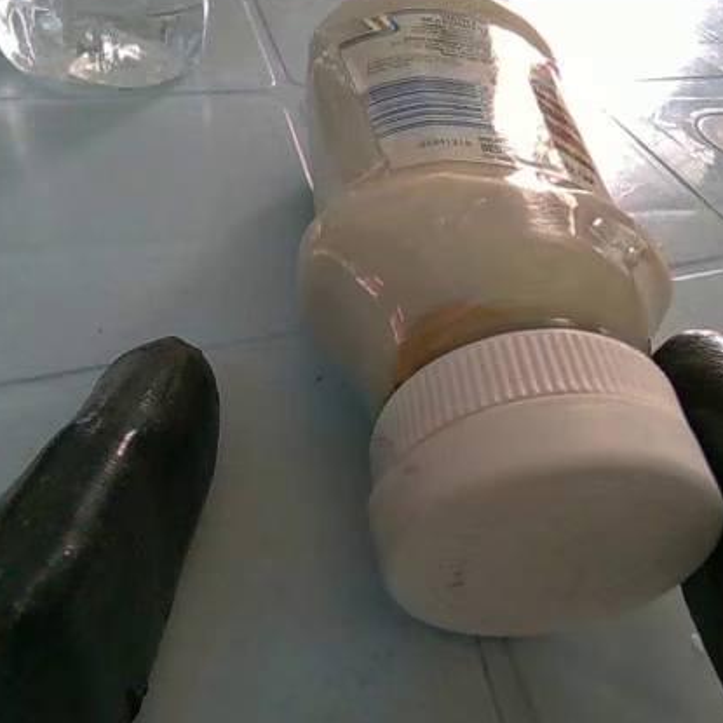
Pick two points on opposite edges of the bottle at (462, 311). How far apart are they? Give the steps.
Physical size ≈ 4.7 cm
Edges: (330, 352), (658, 252)
Size in pixels = √((658 - 330)² + (352 - 252)²) = 343 px
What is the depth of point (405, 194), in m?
0.093
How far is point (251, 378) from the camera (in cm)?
11.6
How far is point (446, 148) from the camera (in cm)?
10.1
